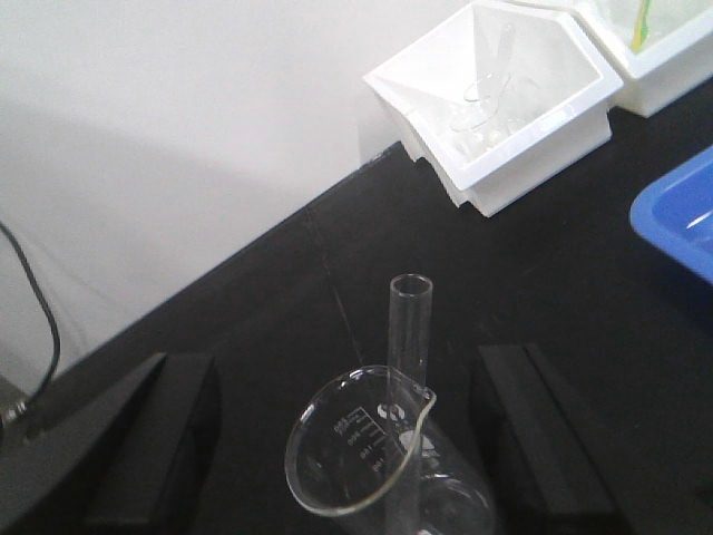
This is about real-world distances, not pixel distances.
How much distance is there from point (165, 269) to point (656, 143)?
59.7 centimetres

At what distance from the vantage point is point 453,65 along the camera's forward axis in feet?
2.09

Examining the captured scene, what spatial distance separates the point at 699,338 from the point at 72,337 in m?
0.74

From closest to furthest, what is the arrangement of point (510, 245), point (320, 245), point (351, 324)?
point (510, 245) → point (351, 324) → point (320, 245)

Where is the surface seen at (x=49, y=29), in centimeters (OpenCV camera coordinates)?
(-32.4, -23.5, 60.2)

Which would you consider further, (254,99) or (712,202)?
(254,99)

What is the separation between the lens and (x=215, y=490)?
0.44 m

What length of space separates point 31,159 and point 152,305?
0.797ft

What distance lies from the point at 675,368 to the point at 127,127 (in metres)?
0.61

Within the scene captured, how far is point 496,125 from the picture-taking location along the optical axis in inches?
23.23

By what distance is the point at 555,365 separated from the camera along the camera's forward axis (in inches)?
13.98

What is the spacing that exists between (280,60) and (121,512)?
647 millimetres

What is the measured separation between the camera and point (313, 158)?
725mm

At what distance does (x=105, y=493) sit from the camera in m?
0.07

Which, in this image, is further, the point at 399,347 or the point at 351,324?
the point at 351,324

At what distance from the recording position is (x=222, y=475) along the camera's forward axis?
17.69 inches

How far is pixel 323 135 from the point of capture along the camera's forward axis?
2.341 feet

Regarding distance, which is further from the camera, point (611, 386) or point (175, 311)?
point (175, 311)

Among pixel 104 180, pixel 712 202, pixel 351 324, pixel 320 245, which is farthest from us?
pixel 104 180

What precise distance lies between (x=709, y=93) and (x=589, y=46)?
0.12m

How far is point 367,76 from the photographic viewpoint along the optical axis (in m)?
0.63

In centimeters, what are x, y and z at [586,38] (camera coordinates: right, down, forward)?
(19.7, -16.9, 45.2)

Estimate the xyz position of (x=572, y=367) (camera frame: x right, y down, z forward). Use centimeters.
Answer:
(14.3, 7.8, 34.7)
